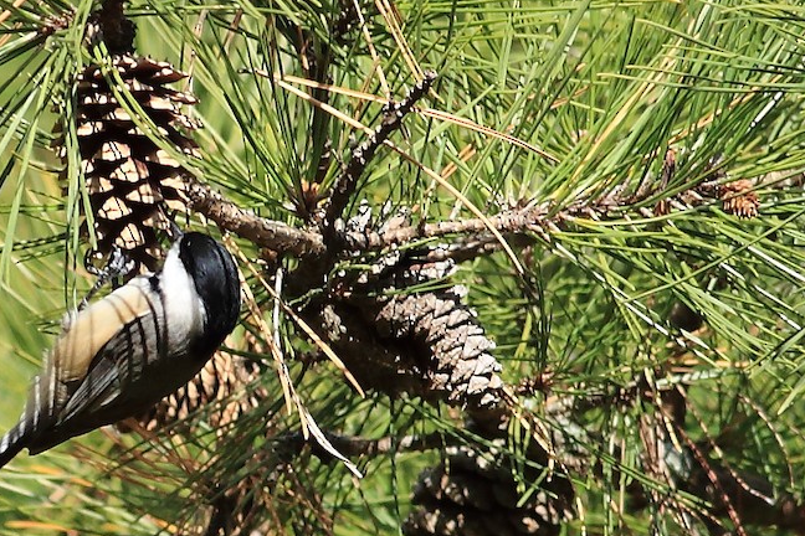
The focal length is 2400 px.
delta depth the point at (744, 415) vs the point at (755, 210)?
16 centimeters

Is the pine cone seen at (133, 154) less than 30 centimeters from the camera? Return a boolean.
False

In this image, is the chickadee seen at (116, 359) over 50 centimeters away from the camera? Return a boolean.
True

Depth reading at the point at (383, 333)?
77 centimeters

Is the point at (254, 437) nearer than 200 centimeters to the camera or not? Return a boolean.
True

